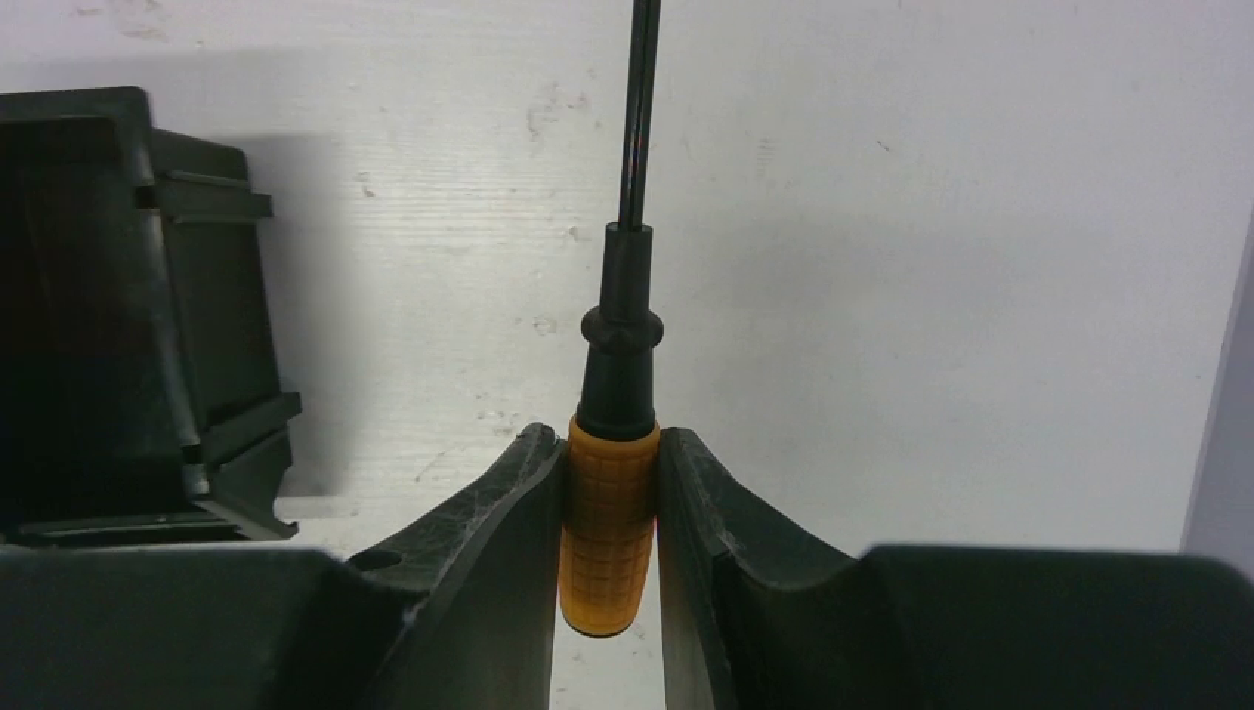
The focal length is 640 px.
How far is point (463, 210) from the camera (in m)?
0.289
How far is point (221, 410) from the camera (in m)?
0.239
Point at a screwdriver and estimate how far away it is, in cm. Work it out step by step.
Location: (611, 484)
Endpoints: (584, 315), (659, 321)
Size in pixels = √((659 - 584)² + (321 - 315)²) = 75 px
Real size ≈ 1.5 cm
Distance = focal length · real size / size in pixels = 640 · 1.5 / 75 = 12.8 cm
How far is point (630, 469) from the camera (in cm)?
12.9
